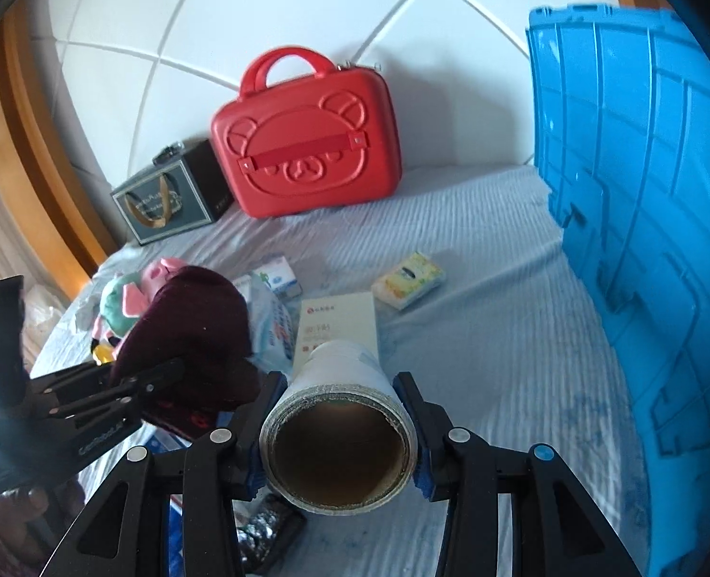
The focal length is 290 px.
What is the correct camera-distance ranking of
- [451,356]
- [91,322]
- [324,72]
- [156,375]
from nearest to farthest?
1. [156,375]
2. [451,356]
3. [324,72]
4. [91,322]

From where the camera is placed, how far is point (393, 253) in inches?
15.16

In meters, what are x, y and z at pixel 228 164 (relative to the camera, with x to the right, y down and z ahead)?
(-0.209, -0.212, 0.430)

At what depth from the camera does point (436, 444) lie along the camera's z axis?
0.07 m

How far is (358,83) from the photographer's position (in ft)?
1.12

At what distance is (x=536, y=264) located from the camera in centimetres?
31.7

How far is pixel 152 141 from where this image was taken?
0.54 metres

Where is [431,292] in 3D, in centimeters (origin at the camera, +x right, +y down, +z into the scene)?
(8.6, 0.4, 32.1)

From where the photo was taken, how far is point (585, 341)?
0.749ft

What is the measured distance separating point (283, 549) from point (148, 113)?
837 mm

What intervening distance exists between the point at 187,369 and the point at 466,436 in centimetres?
18.3

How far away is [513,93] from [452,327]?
51.9 cm

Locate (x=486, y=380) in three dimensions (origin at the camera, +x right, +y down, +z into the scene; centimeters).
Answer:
(11.7, 8.0, 23.2)

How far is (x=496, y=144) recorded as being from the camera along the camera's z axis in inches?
20.59

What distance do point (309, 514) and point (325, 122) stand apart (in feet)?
1.52

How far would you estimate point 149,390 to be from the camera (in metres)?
0.14

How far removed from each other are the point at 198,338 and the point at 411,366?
18.4 centimetres

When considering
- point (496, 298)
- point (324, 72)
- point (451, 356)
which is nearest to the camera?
point (451, 356)

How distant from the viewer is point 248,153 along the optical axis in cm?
41.5

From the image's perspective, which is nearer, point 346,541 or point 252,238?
point 346,541

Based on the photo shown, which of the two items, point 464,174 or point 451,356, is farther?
point 464,174

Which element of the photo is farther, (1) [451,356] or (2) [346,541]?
(1) [451,356]

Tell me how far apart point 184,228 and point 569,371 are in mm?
738
